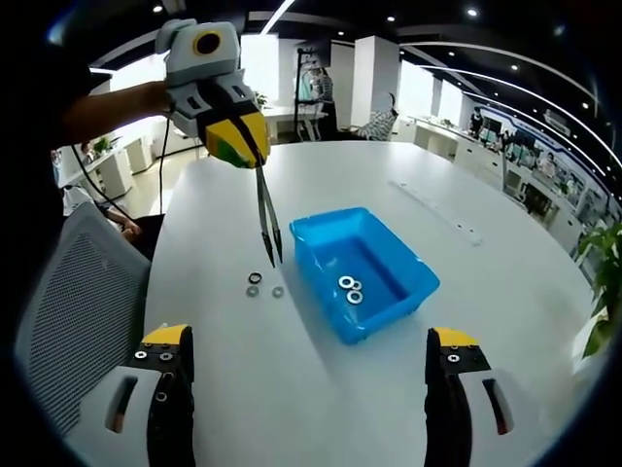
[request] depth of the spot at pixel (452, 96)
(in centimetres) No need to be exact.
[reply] 359 centimetres
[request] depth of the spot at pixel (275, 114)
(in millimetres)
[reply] 2017 millimetres
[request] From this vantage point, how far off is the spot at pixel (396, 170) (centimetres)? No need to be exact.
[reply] 60 centimetres
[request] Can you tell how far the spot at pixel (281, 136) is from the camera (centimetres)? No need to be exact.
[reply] 270 centimetres
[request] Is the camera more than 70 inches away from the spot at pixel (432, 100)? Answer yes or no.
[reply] Yes
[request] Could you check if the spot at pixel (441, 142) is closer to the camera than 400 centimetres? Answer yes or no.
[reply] Yes
